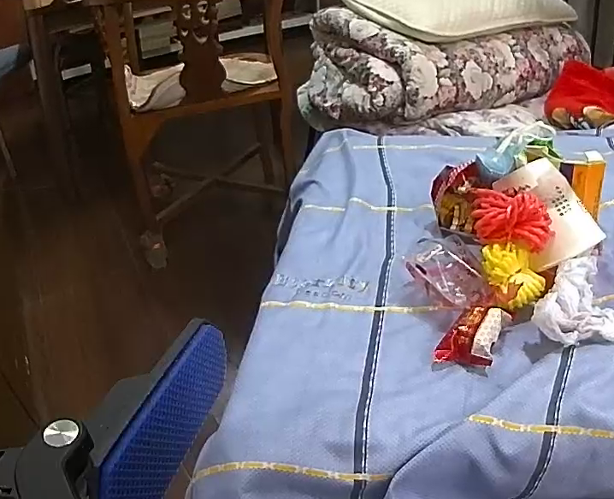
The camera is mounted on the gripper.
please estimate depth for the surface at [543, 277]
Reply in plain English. It's about 38.5 centimeters away.
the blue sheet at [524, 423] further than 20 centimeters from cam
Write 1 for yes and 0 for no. 1
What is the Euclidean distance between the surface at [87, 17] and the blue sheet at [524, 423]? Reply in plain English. It comes to 167.1 centimeters.
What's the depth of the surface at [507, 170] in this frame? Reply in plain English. Estimated at 44.8 centimeters.
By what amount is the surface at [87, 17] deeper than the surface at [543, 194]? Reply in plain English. That's about 109.4 centimeters.
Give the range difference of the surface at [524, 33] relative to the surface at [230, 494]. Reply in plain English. It's 99.3 centimeters deeper.
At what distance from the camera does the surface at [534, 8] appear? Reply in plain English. The camera is 129.5 centimeters from the surface at [534, 8].
